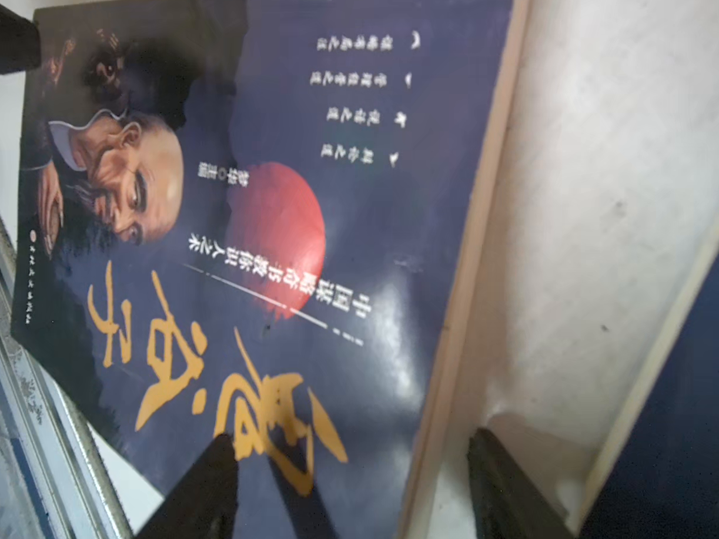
Relative to where the gripper currently aims, the book seen at x=260, y=147 lies 0.9 inches left and 2.3 inches up.
Projected onto the approach axis, the distance from the fingertips to the book seen at x=260, y=147 comes to 1.7 inches.
